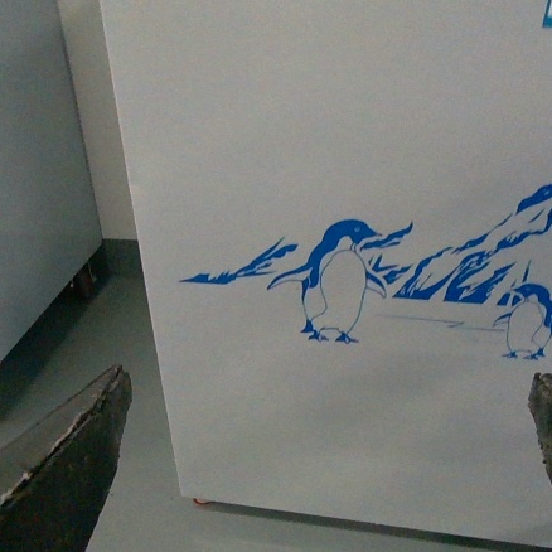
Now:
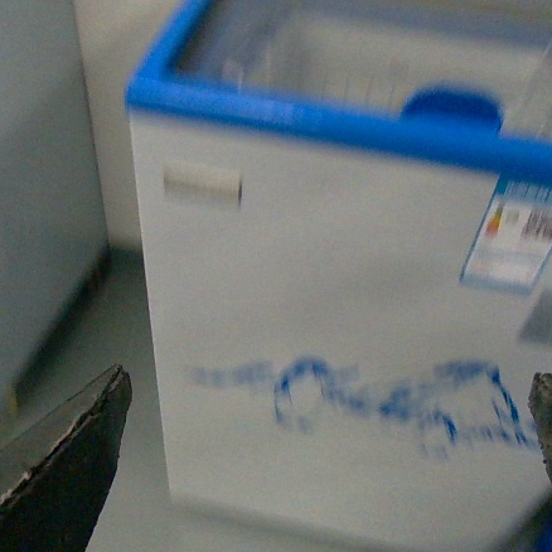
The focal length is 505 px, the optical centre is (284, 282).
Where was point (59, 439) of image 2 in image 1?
on the gripper
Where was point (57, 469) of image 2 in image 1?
on the gripper
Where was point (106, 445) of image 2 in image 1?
on the gripper
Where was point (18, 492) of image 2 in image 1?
on the gripper
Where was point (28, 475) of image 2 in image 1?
on the gripper
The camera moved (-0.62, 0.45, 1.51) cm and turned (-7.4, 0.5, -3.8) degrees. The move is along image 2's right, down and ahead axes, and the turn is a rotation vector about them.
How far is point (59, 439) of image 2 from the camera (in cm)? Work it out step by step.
In image 1: it moves with the camera, so can't triangulate
Depth ≈ 7.6 cm
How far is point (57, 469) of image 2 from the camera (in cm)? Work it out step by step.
In image 1: it moves with the camera, so can't triangulate
Depth ≈ 7.3 cm
